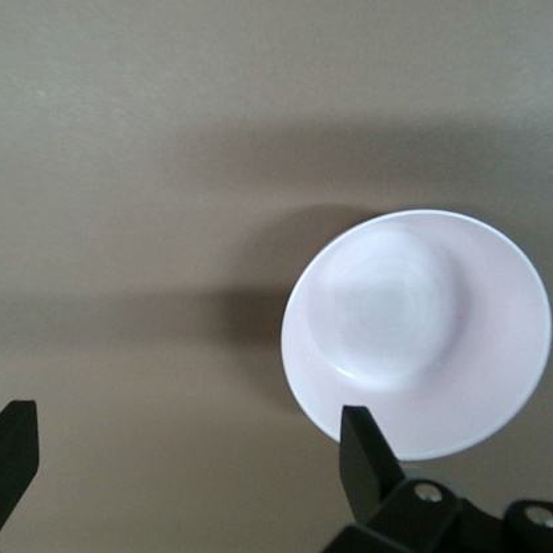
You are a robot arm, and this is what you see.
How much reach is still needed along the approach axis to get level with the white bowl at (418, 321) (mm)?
105 mm
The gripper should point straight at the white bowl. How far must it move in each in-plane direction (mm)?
right: 112 mm / up: 11 mm
